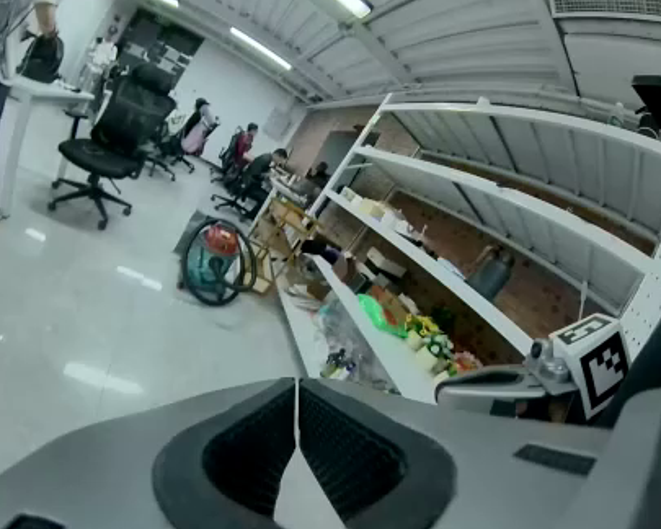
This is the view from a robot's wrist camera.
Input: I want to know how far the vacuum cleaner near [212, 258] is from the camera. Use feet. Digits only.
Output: 4.7
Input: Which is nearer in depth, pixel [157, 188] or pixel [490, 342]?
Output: pixel [490, 342]
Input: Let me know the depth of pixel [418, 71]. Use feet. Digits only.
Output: 8.3
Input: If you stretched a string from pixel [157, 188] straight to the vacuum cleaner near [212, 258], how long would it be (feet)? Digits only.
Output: 6.1
